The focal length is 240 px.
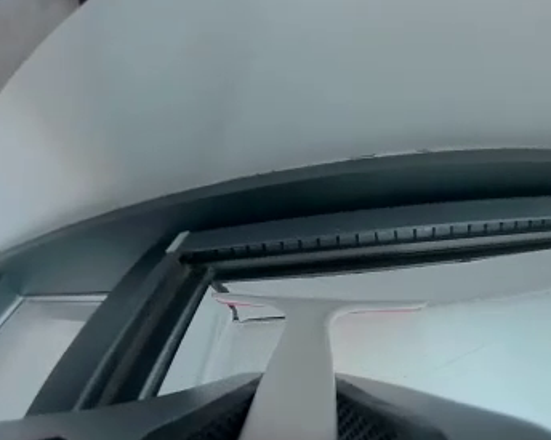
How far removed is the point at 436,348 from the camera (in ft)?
0.492

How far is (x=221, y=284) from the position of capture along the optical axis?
21.3 centimetres

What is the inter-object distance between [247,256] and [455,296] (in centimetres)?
18.9

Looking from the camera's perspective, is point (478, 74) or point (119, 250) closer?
point (478, 74)

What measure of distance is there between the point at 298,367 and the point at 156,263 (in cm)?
17.6

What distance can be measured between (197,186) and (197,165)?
2.5 cm

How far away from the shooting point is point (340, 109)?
214 mm

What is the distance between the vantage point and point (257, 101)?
0.740 ft

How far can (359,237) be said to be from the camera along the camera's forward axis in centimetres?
17.4

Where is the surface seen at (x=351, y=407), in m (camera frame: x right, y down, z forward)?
(0.027, 0.068, 0.070)

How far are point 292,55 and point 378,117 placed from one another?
9.7cm

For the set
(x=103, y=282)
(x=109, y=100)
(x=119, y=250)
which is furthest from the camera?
(x=103, y=282)

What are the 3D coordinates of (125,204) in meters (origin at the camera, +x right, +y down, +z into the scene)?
(-0.208, -0.026, 0.314)

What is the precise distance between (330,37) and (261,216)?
172mm

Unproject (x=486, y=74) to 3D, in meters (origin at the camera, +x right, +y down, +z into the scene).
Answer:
(0.189, -0.144, 0.161)

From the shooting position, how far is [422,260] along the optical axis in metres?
0.167

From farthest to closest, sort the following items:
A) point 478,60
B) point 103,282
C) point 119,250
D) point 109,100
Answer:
point 103,282
point 119,250
point 109,100
point 478,60

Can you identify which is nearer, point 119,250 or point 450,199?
point 450,199

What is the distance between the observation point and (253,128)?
0.785ft

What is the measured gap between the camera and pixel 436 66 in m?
0.173

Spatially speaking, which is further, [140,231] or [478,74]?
[140,231]

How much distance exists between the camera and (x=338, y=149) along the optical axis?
23.1 centimetres
